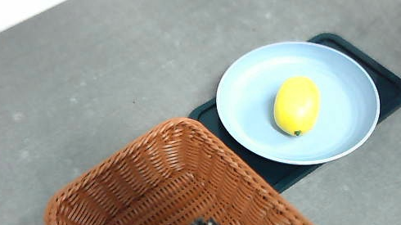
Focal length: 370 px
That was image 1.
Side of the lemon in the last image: right.
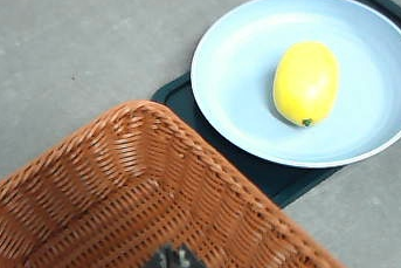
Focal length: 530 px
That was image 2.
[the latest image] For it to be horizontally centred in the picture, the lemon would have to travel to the left.
